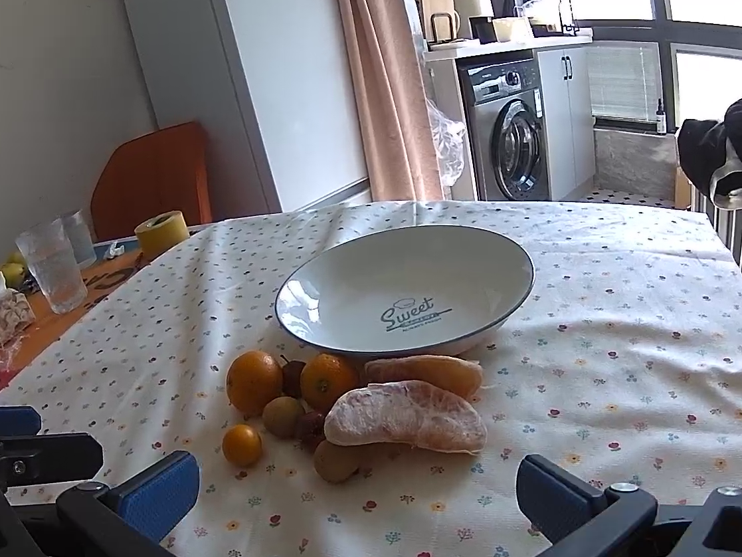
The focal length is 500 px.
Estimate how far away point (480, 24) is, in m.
1.798
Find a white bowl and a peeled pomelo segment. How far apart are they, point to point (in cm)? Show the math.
White bowl: pixel (424, 290), depth ≈ 42.8 cm
Peeled pomelo segment: pixel (402, 413), depth ≈ 27.4 cm
Offset in the image plane ≈ 9.0 cm
Depth offset = 42.8 − 27.4 = 15.4 cm
Straight-line distance = √(offset in the image plane² + depth offset²) = √(9.0² + 15.4²) = 17.8 cm
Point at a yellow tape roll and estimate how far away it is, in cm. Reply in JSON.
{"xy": [166, 229], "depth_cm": 69.1}
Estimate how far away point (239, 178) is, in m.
1.232
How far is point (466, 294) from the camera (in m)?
0.405
